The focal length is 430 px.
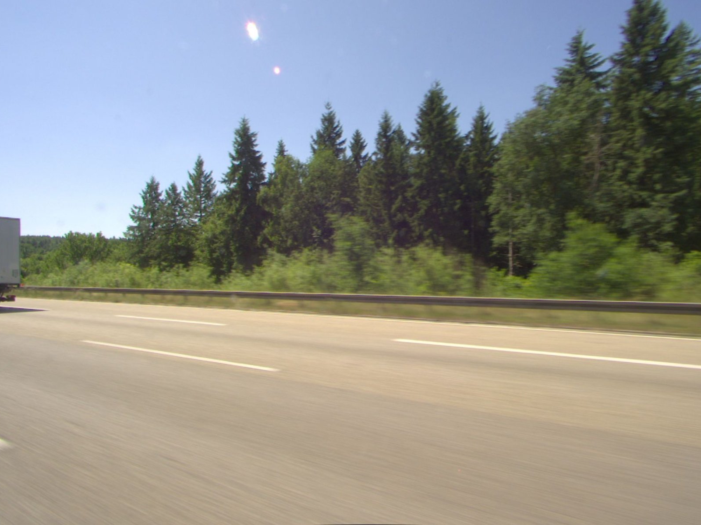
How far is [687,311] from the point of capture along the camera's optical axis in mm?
10948

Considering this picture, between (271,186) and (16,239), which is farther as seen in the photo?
(271,186)

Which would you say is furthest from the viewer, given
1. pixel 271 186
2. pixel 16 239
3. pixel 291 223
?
pixel 271 186

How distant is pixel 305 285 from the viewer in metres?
24.1

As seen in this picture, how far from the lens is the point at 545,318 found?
1279cm

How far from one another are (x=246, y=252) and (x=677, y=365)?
6185 cm

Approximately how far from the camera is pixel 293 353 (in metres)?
8.45

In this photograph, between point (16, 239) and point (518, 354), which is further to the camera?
point (16, 239)

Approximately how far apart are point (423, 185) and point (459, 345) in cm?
4044

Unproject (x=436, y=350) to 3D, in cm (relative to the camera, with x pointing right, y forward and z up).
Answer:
(177, 871, -173)

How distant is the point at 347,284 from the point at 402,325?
9.40 meters

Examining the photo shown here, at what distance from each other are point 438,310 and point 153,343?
8.89 meters

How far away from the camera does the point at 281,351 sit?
28.5ft

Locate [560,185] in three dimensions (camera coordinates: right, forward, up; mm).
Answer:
(16660, 33722, 5899)

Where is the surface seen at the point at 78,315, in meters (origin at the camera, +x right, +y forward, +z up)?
(-10.42, 16.85, -1.95)

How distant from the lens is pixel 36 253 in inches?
718

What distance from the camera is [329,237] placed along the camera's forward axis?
60.6 metres

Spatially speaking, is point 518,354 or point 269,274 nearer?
point 518,354

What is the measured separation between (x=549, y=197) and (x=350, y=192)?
2685 cm

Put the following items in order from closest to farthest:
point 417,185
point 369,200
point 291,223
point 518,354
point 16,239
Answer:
point 518,354, point 16,239, point 417,185, point 369,200, point 291,223

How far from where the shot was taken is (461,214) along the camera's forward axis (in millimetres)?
47713

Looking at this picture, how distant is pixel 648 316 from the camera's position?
38.2ft

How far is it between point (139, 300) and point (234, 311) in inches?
356
